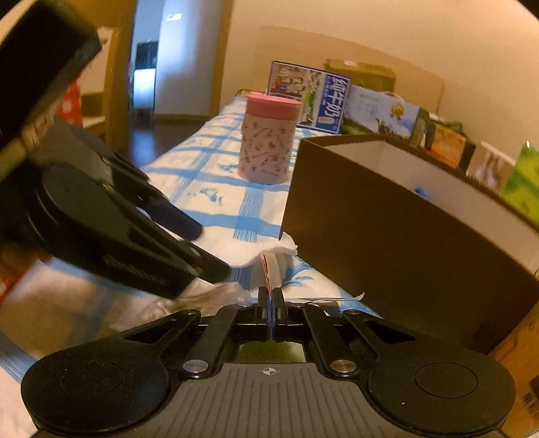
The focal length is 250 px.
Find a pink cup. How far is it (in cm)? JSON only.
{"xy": [268, 128], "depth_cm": 34.0}
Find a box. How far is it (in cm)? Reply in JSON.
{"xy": [322, 92], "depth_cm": 74.8}
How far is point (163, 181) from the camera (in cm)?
34.3
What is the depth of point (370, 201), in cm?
17.4
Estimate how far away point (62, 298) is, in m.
0.155
